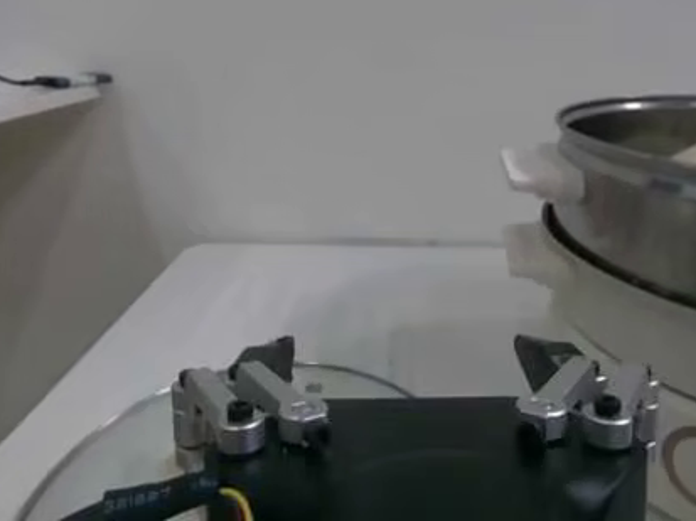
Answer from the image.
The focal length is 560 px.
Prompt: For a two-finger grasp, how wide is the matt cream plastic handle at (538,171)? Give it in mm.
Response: I'd say 46 millimetres.

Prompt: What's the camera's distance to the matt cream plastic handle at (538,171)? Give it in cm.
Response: 34.6 centimetres or so.

